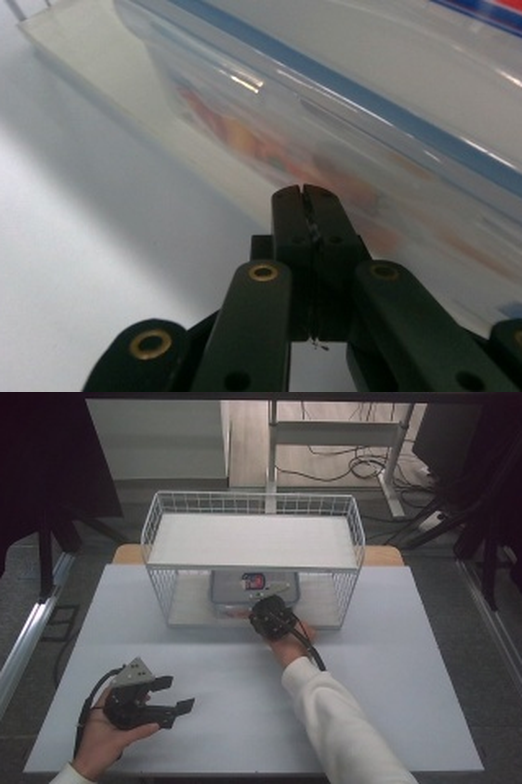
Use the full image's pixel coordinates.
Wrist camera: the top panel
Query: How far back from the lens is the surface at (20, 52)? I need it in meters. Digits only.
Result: 0.201
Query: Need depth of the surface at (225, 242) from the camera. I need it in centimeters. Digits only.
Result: 14.8
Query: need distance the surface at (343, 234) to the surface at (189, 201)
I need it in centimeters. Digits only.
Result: 9.3
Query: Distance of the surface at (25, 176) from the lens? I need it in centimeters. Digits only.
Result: 16.4
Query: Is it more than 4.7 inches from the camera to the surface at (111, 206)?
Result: yes
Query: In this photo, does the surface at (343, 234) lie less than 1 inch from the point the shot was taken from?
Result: no
